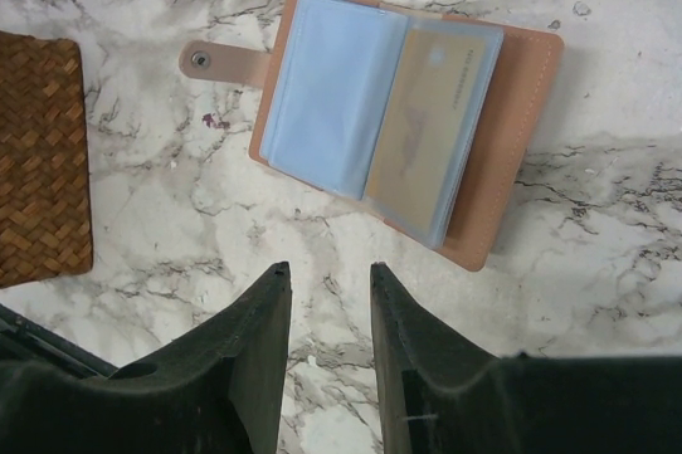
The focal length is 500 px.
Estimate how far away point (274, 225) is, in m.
0.303
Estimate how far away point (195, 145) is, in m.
0.332
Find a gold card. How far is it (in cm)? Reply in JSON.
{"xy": [438, 67], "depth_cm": 21.6}
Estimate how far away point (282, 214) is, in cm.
29.9
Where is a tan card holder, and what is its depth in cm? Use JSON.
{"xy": [525, 73], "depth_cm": 19.4}
